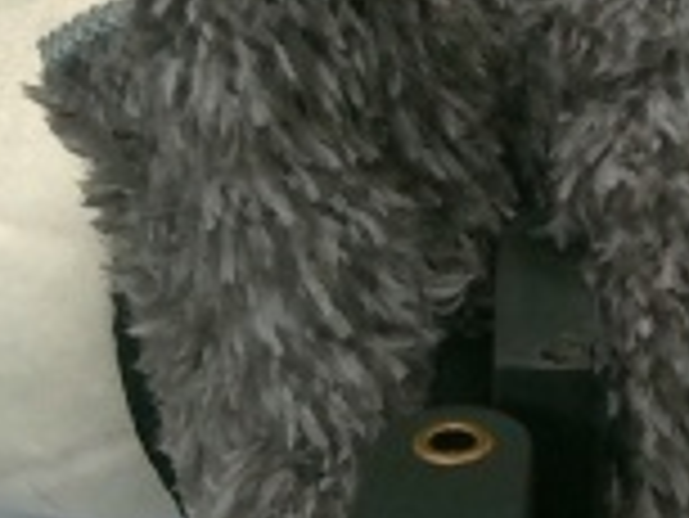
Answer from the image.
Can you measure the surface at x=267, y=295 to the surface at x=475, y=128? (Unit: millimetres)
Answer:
About 28 mm.
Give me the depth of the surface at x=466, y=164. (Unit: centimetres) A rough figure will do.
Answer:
About 10 cm.
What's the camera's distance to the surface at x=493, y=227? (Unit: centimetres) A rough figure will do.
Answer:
About 10 cm.
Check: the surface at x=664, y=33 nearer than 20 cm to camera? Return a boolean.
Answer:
True
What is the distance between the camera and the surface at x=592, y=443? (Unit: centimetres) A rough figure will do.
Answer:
About 8 cm.
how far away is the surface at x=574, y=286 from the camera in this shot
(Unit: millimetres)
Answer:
About 88 mm.
